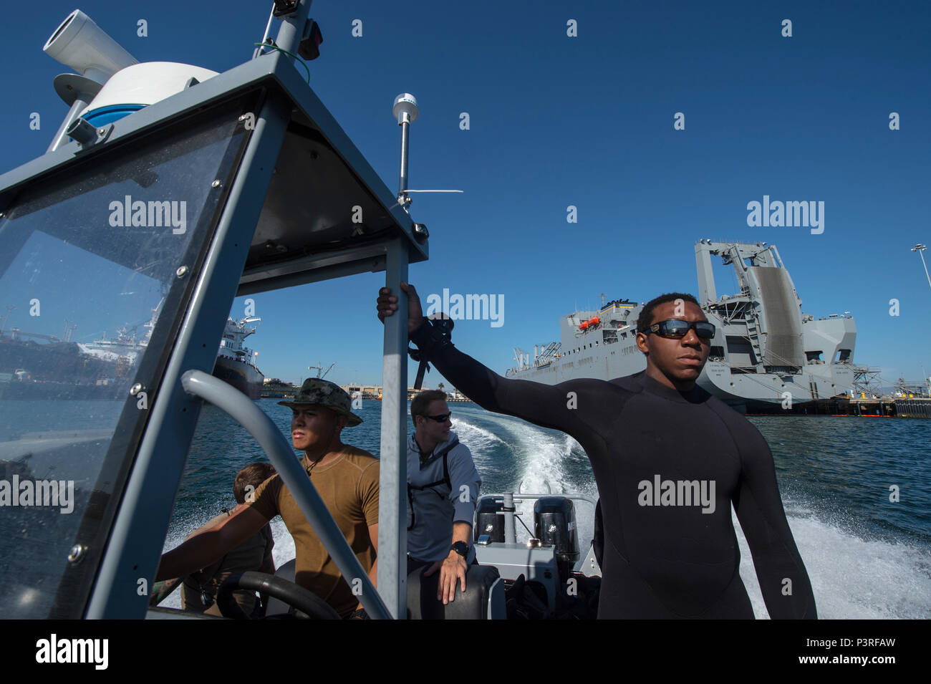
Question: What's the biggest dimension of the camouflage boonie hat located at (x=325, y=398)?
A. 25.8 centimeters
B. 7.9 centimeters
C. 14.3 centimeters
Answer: A

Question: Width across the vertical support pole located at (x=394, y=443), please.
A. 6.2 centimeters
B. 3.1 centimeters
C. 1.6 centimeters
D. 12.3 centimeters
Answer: A

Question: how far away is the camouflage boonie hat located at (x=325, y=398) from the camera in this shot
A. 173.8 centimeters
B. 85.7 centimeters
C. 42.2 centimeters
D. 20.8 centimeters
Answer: A

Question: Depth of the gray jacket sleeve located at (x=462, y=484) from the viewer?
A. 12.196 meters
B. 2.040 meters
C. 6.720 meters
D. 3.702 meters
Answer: B

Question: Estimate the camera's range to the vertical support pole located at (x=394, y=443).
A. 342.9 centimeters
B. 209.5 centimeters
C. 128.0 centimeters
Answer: C

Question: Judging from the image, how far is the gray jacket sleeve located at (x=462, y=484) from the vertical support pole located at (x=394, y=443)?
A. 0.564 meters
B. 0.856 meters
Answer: B

